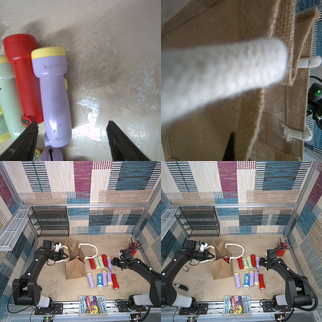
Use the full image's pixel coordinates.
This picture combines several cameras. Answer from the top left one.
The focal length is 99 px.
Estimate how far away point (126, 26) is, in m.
0.127
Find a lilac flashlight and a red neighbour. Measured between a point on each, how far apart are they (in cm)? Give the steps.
Lilac flashlight: at (54, 99), depth ~ 12.5 cm
Red neighbour: at (25, 79), depth ~ 13.9 cm
Offset in the image plane ~ 4.9 cm
Depth offset = 13.9 - 12.5 = 1.4 cm
Distance = sqrt(offset in the image plane**2 + depth offset**2) = sqrt(4.9**2 + 1.4**2) = 5.1 cm
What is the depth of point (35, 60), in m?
0.120
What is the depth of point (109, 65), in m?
0.135
